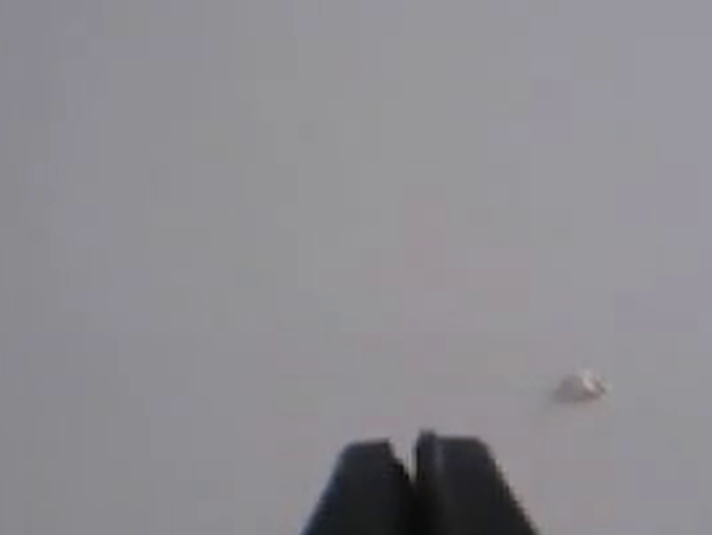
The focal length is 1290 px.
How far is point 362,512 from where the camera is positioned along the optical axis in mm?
102

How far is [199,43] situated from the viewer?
2.153 feet

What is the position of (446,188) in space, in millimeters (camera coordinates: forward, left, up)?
(679, -48, 42)

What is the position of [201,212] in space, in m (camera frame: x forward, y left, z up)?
(0.676, 0.080, 0.029)

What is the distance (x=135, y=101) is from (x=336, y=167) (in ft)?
0.353

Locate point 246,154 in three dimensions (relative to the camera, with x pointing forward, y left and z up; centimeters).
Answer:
(67.0, 5.7, 5.9)

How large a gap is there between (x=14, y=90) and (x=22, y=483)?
0.210m

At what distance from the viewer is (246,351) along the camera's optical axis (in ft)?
2.285

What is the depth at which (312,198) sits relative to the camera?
67.7cm

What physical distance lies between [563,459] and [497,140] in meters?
0.182

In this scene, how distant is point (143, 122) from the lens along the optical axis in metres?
0.664

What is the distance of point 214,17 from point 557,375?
0.265m

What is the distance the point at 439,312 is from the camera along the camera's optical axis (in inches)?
27.38

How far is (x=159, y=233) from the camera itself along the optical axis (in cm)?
67.8

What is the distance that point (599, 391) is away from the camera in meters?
0.710

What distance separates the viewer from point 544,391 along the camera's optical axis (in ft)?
2.325

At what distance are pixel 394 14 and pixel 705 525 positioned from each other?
33.4 cm

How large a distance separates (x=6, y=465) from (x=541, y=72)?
13.82 inches
